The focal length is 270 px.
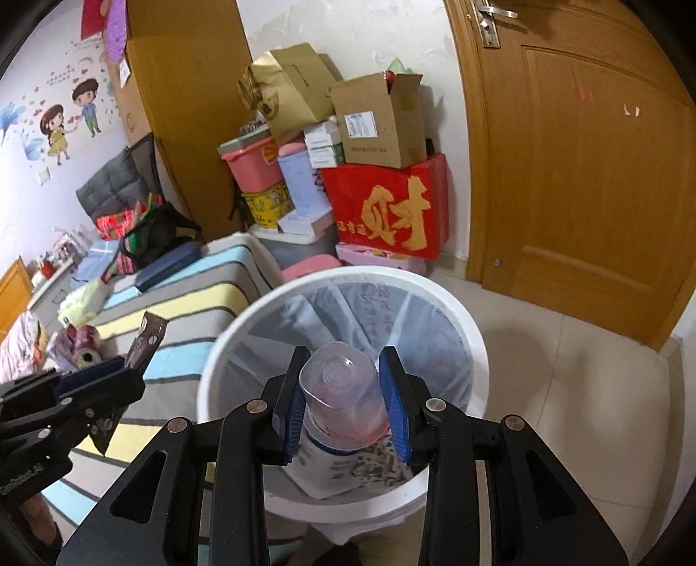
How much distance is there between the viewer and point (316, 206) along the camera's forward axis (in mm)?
986

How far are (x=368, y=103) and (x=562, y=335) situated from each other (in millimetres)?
906

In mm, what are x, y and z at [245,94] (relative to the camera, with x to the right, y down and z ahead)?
(-327, -662, 699)

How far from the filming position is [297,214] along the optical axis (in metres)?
1.043

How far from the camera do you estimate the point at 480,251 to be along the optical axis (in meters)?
0.808

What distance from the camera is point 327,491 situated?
16.5 cm

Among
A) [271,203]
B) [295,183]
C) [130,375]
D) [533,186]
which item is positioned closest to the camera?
[130,375]

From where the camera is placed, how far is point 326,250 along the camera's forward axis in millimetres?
1030

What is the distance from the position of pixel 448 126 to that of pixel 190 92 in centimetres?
100.0

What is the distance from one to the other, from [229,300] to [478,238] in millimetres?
775

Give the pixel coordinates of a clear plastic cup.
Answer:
[342,391]

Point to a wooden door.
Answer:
[587, 153]

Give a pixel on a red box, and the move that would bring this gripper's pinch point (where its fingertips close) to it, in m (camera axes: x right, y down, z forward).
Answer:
[391,209], offset (0.154, -0.278, 0.661)

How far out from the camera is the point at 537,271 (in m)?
0.688

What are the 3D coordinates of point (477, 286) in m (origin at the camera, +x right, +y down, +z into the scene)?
(0.504, -0.004, 0.897)

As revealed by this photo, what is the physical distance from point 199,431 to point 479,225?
87.7 cm

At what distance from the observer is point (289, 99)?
65.9 cm

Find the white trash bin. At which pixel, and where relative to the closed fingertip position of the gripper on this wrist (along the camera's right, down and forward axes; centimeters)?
(461,323), offset (9.4, -0.9, 6.5)

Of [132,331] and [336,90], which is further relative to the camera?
[336,90]

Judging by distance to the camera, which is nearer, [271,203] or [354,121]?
[354,121]

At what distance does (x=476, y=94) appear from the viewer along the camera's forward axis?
49.8 cm
